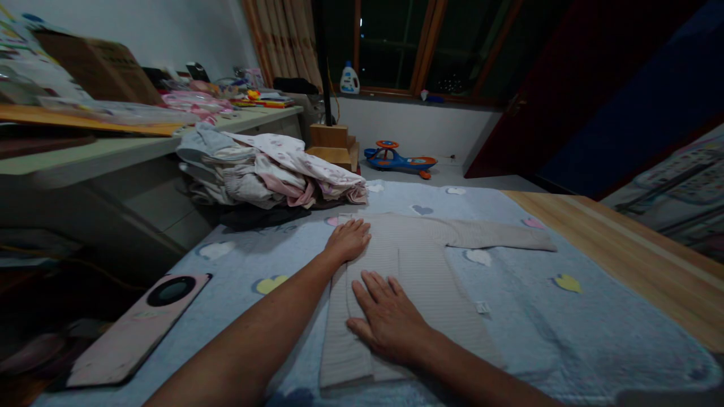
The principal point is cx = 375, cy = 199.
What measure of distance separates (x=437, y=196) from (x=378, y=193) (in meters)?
0.231

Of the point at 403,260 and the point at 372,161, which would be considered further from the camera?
the point at 372,161

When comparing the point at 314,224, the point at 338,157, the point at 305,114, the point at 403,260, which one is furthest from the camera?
the point at 305,114

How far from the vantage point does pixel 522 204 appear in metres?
0.645

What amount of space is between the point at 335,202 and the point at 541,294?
556 millimetres

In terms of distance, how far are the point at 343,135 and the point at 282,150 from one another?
55.1 cm

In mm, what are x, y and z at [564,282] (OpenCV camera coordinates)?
(396, 230, 369)

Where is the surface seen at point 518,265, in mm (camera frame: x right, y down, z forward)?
(318, 193, 395)

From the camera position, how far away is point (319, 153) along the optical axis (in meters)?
0.903

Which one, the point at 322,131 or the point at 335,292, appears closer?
the point at 335,292

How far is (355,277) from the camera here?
13.71 inches

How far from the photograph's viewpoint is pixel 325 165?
1.654 ft

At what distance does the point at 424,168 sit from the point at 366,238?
1.782 meters

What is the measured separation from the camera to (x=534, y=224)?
543 millimetres

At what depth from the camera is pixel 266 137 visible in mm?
453

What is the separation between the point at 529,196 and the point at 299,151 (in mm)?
899

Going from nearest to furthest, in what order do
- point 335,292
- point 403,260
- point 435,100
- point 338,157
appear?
1. point 335,292
2. point 403,260
3. point 338,157
4. point 435,100

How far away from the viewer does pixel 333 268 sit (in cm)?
34.1

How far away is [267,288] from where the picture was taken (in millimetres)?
331

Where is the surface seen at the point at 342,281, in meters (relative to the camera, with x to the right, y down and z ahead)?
(-0.067, 0.210, 0.342)

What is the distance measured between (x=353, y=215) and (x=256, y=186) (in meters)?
0.259

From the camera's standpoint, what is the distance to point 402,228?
49.7cm

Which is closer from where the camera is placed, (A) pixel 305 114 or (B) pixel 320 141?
(B) pixel 320 141
